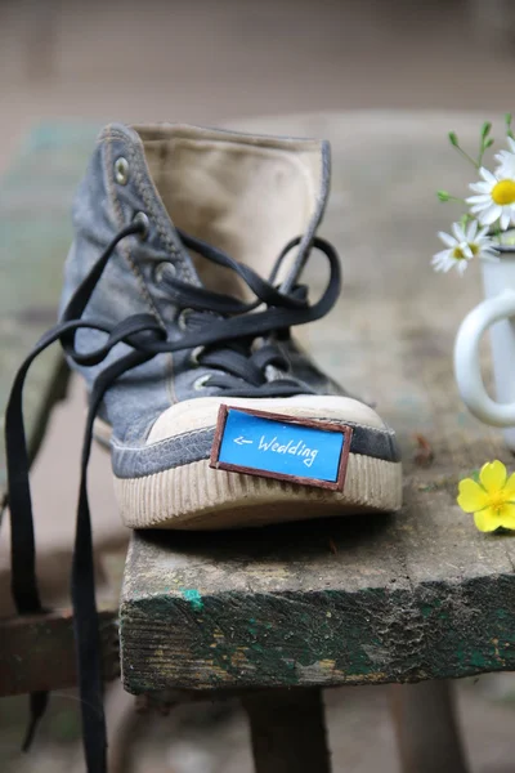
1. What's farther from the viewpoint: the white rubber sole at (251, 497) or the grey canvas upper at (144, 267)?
grey canvas upper
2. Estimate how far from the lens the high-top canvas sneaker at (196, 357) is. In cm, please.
60
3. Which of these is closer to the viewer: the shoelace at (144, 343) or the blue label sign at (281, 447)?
blue label sign
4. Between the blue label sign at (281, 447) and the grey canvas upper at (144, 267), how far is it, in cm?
14
